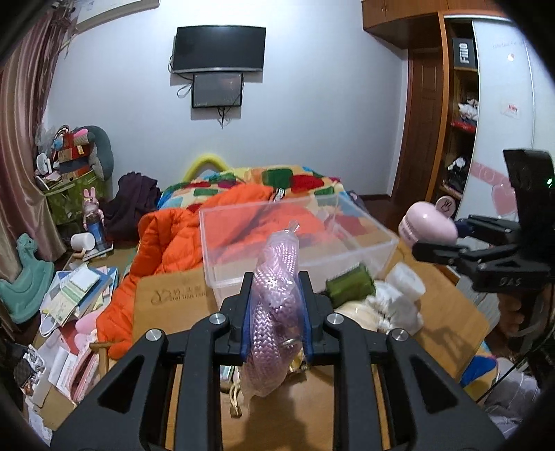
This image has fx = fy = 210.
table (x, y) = (x=167, y=312)
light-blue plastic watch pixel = Not visible
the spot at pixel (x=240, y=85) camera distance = 140.7 cm
